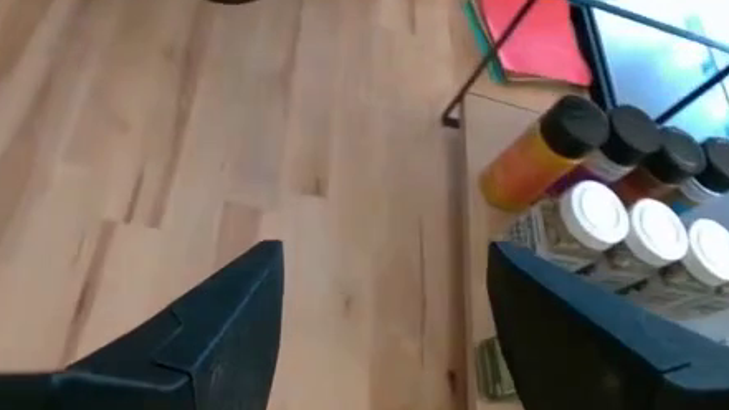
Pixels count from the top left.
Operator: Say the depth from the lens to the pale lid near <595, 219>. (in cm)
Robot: Depth: 34.9 cm.
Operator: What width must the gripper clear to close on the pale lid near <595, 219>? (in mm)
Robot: It measures about 45 mm.
